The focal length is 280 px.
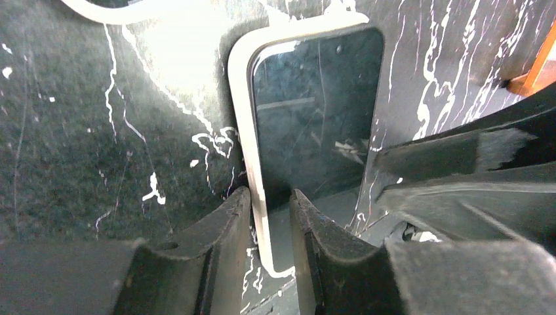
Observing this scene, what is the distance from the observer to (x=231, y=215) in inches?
4.05

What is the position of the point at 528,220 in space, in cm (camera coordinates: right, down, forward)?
(11.3, 2.7, 12.4)

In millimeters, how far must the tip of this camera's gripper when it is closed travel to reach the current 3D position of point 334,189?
44

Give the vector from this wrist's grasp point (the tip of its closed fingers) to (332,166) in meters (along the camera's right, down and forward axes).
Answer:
(0.035, -0.014, 0.007)

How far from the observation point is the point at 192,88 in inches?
4.27

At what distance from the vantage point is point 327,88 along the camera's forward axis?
12.7 centimetres

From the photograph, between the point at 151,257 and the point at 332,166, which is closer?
the point at 151,257

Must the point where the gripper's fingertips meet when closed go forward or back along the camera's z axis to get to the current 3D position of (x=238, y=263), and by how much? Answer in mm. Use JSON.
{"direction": "back", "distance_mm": 44}

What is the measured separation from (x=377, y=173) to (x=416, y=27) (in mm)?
110

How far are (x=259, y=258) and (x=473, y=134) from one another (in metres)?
0.145

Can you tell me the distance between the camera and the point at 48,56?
0.260 feet

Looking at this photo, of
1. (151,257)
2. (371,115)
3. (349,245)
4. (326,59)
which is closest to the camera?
(151,257)

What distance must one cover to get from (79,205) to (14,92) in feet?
0.141

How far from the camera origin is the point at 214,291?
0.062 meters

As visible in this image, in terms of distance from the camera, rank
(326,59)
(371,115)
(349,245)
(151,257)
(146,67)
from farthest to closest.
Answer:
1. (371,115)
2. (326,59)
3. (146,67)
4. (349,245)
5. (151,257)

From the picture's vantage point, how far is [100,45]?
0.280 ft

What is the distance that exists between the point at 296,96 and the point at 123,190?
0.079m

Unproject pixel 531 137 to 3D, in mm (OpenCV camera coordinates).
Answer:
(134, -12, 145)

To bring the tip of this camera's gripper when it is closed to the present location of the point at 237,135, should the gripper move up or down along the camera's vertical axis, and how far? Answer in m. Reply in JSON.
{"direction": "up", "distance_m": 0.029}

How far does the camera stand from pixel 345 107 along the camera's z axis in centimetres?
13.8

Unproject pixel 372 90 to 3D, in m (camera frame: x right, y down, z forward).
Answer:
(0.050, -0.035, 0.142)

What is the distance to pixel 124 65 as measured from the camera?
92 mm

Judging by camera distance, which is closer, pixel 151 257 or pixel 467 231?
pixel 151 257

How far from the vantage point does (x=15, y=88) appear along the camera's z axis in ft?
0.256

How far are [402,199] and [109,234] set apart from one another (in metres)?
0.133

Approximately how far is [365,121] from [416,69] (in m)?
0.083

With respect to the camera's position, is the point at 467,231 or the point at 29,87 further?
the point at 467,231
